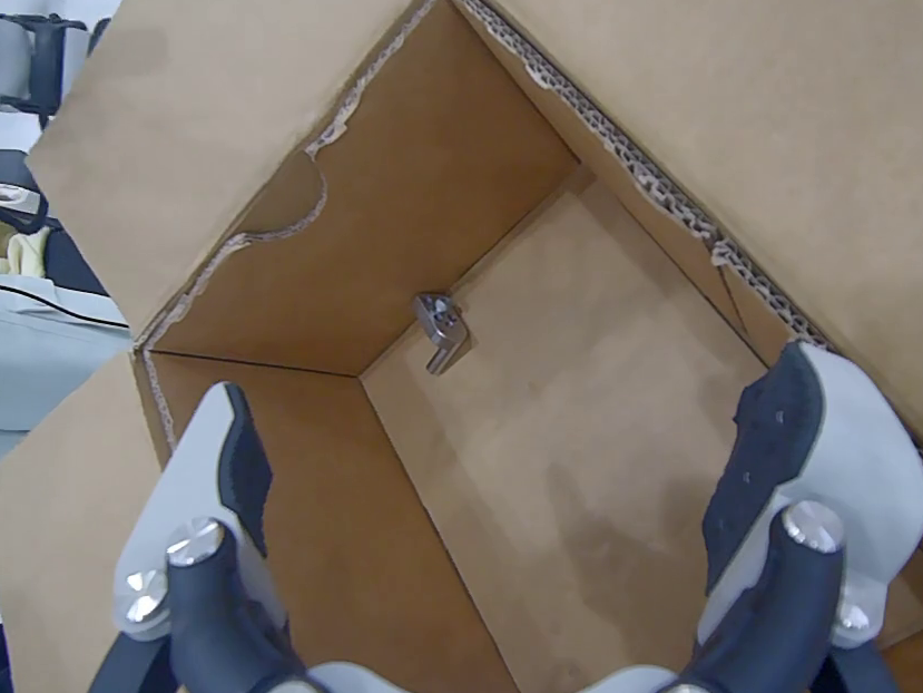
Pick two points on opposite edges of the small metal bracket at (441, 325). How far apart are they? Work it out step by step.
Real size ≈ 3.9 cm
Edges: (435, 293), (450, 363)
Apparent size = √((450 − 435)² + (363 − 293)²) = 72 px
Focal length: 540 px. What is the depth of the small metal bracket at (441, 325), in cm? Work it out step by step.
Distance = focal length × real size / apparent size = 540 × 3.9 / 72 = 29.2 cm
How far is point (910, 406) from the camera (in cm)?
10.0
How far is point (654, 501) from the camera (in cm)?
24.0
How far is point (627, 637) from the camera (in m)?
0.239
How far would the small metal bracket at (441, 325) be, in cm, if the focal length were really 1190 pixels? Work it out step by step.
Distance = focal length × real size / apparent size = 1190 × 3.9 / 72 = 64.5 cm
